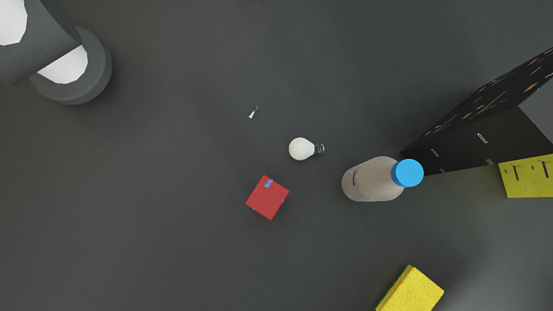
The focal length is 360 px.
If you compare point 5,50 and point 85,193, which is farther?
point 85,193

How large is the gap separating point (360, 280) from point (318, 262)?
0.246 ft

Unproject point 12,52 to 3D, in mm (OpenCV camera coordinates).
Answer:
(-350, -137, 472)

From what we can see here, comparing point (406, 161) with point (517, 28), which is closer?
point (406, 161)

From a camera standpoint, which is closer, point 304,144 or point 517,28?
point 304,144

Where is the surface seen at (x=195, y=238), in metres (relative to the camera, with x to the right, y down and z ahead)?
(-0.136, 0.140, 0.609)

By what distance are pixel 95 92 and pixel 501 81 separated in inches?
25.48

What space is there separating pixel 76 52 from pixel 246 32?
28.6 centimetres

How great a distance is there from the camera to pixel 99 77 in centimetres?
61.0

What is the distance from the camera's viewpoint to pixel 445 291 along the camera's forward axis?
0.60m

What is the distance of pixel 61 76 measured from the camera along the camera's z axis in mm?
579

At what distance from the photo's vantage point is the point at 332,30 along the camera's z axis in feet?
2.17

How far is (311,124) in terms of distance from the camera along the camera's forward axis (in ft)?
2.09

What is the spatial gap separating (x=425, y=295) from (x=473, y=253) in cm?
11.6

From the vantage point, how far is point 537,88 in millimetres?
334

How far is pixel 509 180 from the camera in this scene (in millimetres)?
611

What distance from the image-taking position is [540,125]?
1.074 feet
